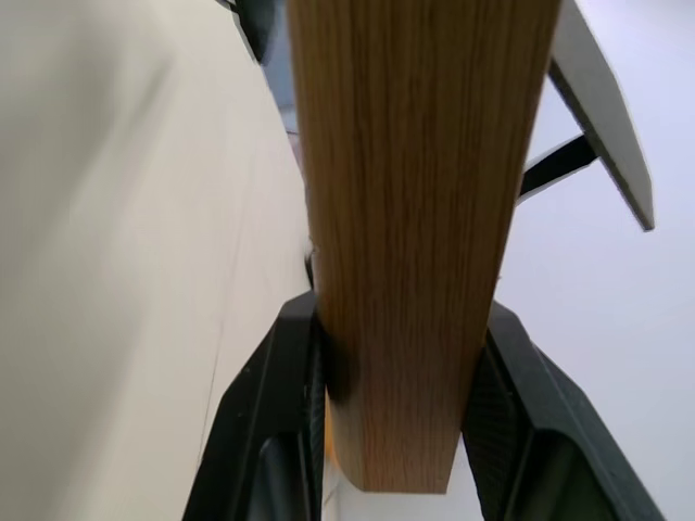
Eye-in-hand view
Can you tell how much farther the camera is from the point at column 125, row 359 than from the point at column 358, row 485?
Roughly 9.2 centimetres
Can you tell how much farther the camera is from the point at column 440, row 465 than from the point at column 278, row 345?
Roughly 2.5 centimetres
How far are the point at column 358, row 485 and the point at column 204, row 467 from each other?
Roughly 5.7 centimetres
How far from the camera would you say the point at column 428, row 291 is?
Roughly 6.5 centimetres
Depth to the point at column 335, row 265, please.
Roughly 6.5 centimetres
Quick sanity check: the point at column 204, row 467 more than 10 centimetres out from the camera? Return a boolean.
False
